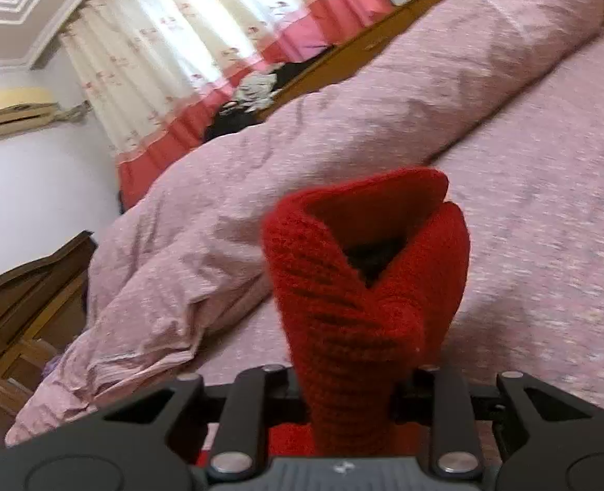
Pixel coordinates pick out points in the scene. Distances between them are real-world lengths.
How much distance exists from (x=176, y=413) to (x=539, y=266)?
0.292 meters

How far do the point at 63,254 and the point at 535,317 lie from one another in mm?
2128

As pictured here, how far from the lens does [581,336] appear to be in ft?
0.640

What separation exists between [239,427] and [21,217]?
2257mm

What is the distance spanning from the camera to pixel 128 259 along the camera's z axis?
3.701 feet

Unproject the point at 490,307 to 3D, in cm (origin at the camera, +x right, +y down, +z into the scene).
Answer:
(15.0, 5.0, 28.1)

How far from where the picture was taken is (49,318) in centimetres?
144.1

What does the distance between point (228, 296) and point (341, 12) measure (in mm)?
2256

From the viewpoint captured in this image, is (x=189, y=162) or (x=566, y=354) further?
(x=189, y=162)

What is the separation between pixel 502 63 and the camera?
517mm

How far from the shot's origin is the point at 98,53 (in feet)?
7.743

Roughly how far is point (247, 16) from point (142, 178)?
4.323 feet

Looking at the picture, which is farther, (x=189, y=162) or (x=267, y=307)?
(x=189, y=162)

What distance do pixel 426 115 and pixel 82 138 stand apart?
2833 mm

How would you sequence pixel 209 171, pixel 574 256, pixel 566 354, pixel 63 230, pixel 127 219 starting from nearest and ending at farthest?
pixel 566 354 < pixel 574 256 < pixel 209 171 < pixel 127 219 < pixel 63 230

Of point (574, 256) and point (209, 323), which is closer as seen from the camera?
point (574, 256)

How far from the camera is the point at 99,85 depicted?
2.426m

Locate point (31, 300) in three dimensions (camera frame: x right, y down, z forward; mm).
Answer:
(-1269, 235, 1468)

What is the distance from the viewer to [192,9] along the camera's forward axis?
2.328 metres

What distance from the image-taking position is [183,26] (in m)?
2.397

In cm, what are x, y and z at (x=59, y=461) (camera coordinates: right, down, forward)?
(-4.4, 3.7, 5.1)

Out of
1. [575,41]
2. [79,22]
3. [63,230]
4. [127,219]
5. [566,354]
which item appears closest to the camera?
[566,354]

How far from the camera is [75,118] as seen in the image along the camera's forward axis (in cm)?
258.9
